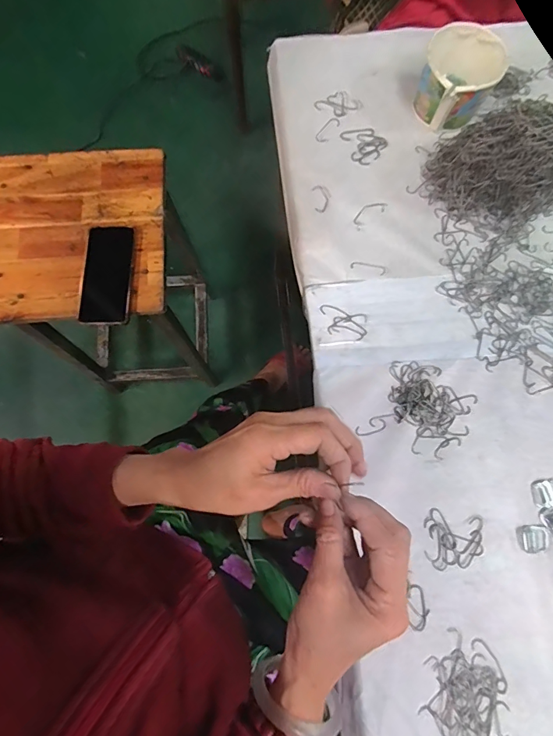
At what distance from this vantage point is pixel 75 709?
0.219m

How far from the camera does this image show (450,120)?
0.525 meters

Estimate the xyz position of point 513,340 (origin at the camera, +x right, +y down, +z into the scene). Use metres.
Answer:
(0.272, -0.032, 0.473)

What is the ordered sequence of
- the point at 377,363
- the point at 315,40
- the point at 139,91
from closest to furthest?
the point at 377,363, the point at 315,40, the point at 139,91

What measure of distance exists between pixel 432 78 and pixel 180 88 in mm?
1423

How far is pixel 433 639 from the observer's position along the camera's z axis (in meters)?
0.402

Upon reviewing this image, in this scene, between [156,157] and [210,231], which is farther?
[210,231]

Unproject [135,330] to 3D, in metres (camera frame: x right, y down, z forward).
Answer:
(-0.446, -0.119, 1.301)

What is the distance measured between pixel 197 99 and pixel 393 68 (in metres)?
1.206

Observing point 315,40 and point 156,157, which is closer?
point 315,40

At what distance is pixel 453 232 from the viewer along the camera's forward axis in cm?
50.6

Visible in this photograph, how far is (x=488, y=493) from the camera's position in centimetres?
43.4

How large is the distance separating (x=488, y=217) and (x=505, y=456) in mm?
290

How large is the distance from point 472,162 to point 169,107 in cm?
149.5

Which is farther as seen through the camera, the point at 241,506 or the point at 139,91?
the point at 139,91

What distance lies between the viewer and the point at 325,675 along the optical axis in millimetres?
257

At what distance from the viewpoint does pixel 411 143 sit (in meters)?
0.536

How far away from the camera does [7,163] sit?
0.707 metres

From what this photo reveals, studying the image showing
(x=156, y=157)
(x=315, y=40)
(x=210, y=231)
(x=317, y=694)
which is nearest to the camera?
(x=317, y=694)

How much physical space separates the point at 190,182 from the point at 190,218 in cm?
14.2

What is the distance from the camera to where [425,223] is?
20.04 inches

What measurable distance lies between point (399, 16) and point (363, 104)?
0.921 feet

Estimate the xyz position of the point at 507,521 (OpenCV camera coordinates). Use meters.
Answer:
(0.241, 0.160, 0.428)
